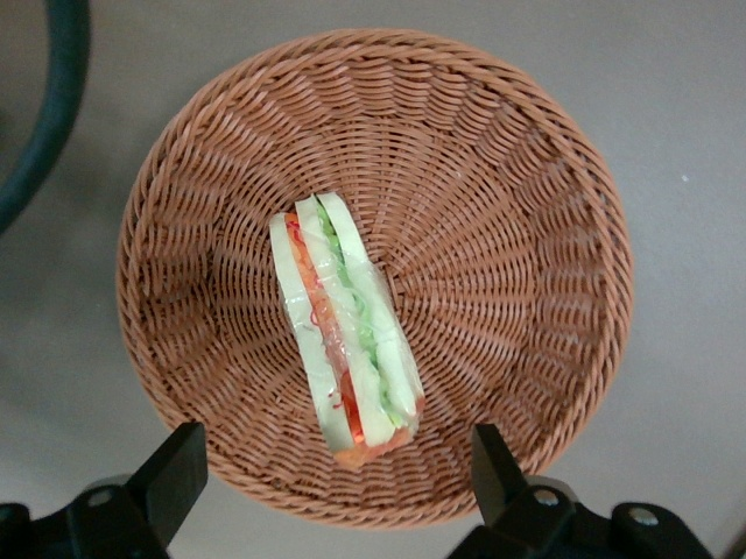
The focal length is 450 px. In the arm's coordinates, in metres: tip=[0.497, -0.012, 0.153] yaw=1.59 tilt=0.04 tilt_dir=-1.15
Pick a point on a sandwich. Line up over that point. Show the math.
Sandwich: pixel (343, 333)
Going straight down, the gripper lands at: (351, 386)
Error right in the picture ≈ -0.005 m
Error up in the picture ≈ 0.019 m
Picture right, in the arm's axes = (cos(yaw), sin(yaw)) = (cos(1.59), sin(1.59)) = (-0.019, 1.000)
Picture up, in the arm's axes = (-sin(yaw), cos(yaw)) = (-1.000, -0.019)
Move = error right × picture right + error up × picture up = -0.005 × (-0.019, 1.000) + 0.019 × (-1.000, -0.019) = (-0.019, -0.005) m
Goal = tip + move = (0.497, -0.012) + (-0.019, -0.005) = (0.478, -0.017) m
Distance to move = √((-0.019)² + (-0.005)²) = 0.01965 m
Lined up to begin with (within 0.02 m)? 0.01965 < 0.02, so yes
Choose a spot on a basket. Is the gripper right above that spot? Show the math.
Basket: pixel (502, 233)
Going straight down, the gripper lands at: (351, 386)
Error right in the picture ≈ 0.088 m
Error up in the picture ≈ 0.061 m
Picture right, in the arm's axes = (cos(yaw), sin(yaw)) = (cos(1.59), sin(1.59)) = (-0.019, 1.000)
Picture up, in the arm's axes = (-sin(yaw), cos(yaw)) = (-1.000, -0.019)
Move = error right × picture right + error up × picture up = 0.088 × (-0.019, 1.000) + 0.061 × (-1.000, -0.019) = (-0.063, 0.087) m
Goal = tip + move = (0.497, -0.012) + (-0.063, 0.087) = (0.434, 0.075) m
Distance to move = √((-0.063)² + 0.087²) = 0.107 m
Lined up (within 0.02 m)? 0.107 ≥ 0.02, so no
